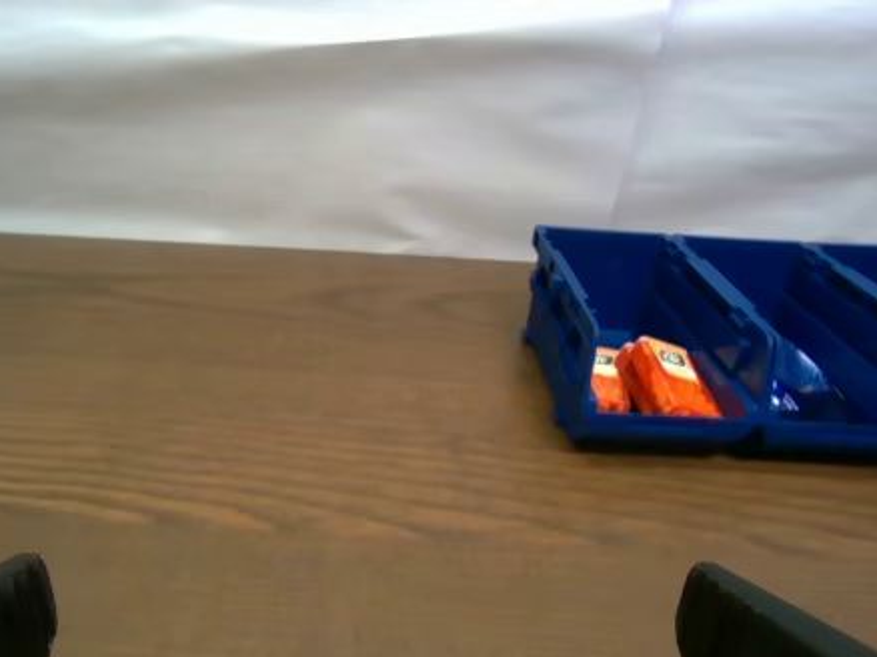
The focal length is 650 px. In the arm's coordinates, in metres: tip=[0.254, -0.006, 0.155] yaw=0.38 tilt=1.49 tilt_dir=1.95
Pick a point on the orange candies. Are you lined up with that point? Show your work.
Orange candies: pixel (653, 377)
Where the gripper would land, going straight down: below the picture
Offset right in the picture ≈ 0.166 m
Offset up in the picture ≈ 0.264 m
Picture right, in the arm's axes = (cos(yaw), sin(yaw)) = (cos(0.38), sin(0.38)) = (0.929, 0.371)
Picture up, in the arm's axes = (-sin(yaw), cos(yaw)) = (-0.371, 0.929)
Move = offset right × picture right + offset up × picture up = 0.166 × (0.929, 0.371) + 0.264 × (-0.371, 0.929) = (0.056, 0.307) m
Target = tip + move = (0.254, -0.006) + (0.056, 0.307) = (0.310, 0.301) m
Length of the move = √(0.056² + 0.307²) = 0.312 m
Lined up (within 0.02 m)? 0.312 ≥ 0.02, so no
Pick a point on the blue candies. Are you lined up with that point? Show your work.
Blue candies: pixel (799, 371)
Where the gripper would land, going straight down: below the picture
Offset right in the picture ≈ 0.265 m
Offset up in the picture ≈ 0.291 m
Picture right, in the arm's axes = (cos(yaw), sin(yaw)) = (cos(0.38), sin(0.38)) = (0.929, 0.371)
Picture up, in the arm's axes = (-sin(yaw), cos(yaw)) = (-0.371, 0.929)
Move = offset right × picture right + offset up × picture up = 0.265 × (0.929, 0.371) + 0.291 × (-0.371, 0.929) = (0.138, 0.369) m
Target = tip + move = (0.254, -0.006) + (0.138, 0.369) = (0.392, 0.363) m
Length of the move = √(0.138² + 0.369²) = 0.394 m
Lined up (within 0.02 m)? 0.394 ≥ 0.02, so no
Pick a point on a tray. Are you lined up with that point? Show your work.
Tray: pixel (557, 329)
Where the gripper would land, going straight down: below the picture
Offset right in the picture ≈ 0.116 m
Offset up in the picture ≈ 0.303 m
Picture right, in the arm's axes = (cos(yaw), sin(yaw)) = (cos(0.38), sin(0.38)) = (0.929, 0.371)
Picture up, in the arm's axes = (-sin(yaw), cos(yaw)) = (-0.371, 0.929)
Move = offset right × picture right + offset up × picture up = 0.116 × (0.929, 0.371) + 0.303 × (-0.371, 0.929) = (-0.005, 0.325) m
Target = tip + move = (0.254, -0.006) + (-0.005, 0.325) = (0.249, 0.319) m
Length of the move = √((-0.005)² + 0.325²) = 0.325 m
Lined up (within 0.02 m)? 0.325 ≥ 0.02, so no
